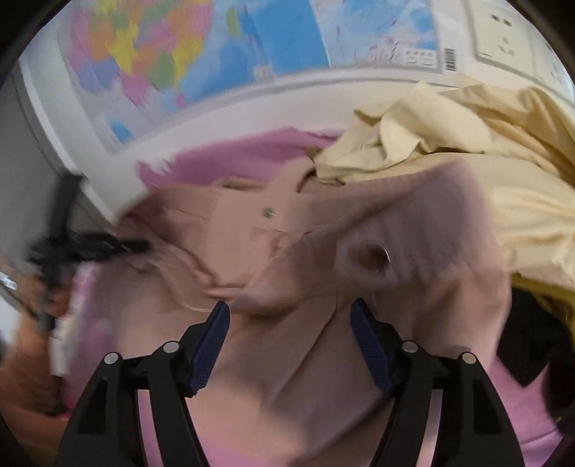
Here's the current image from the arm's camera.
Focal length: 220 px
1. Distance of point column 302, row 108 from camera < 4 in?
no
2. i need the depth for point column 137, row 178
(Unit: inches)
24
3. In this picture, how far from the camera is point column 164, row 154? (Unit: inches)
18
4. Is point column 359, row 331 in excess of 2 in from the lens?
yes
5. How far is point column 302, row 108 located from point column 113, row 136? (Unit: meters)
0.63
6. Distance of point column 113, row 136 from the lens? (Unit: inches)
18
